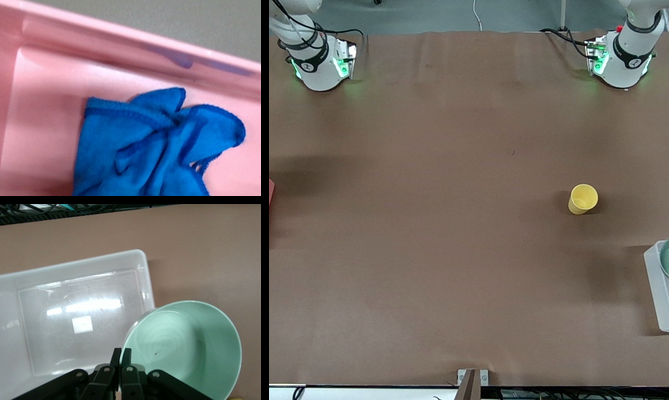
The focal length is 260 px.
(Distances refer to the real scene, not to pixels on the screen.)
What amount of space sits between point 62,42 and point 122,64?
0.047m

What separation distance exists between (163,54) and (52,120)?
112 millimetres

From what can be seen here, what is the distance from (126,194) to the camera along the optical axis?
0.185m

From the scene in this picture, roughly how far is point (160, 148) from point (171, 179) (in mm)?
29

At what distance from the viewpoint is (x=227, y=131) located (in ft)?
0.662

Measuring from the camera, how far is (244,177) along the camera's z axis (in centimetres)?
22.2

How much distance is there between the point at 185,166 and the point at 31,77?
0.136 metres

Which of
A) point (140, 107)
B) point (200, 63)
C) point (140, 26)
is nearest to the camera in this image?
point (200, 63)

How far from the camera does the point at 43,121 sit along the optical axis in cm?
21.0

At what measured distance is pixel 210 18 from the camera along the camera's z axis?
8.27 inches

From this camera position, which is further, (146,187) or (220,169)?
(220,169)

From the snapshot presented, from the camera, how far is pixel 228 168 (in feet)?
0.723

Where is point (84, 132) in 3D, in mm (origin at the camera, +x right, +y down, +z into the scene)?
(-34, 26, 201)

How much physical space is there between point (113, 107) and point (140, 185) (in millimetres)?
59

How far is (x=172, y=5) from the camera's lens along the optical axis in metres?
0.208

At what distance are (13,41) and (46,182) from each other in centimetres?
11.0

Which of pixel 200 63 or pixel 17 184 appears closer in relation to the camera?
pixel 200 63

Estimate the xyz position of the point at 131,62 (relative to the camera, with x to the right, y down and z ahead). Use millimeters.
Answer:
(1, -26, 199)

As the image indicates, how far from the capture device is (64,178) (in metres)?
0.215

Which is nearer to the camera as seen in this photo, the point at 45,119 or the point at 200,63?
the point at 200,63

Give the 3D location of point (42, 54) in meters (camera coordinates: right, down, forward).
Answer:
(-0.064, -0.032, 0.205)

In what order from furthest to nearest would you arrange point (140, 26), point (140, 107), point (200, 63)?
1. point (140, 26)
2. point (140, 107)
3. point (200, 63)

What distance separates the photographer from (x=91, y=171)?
19.9cm
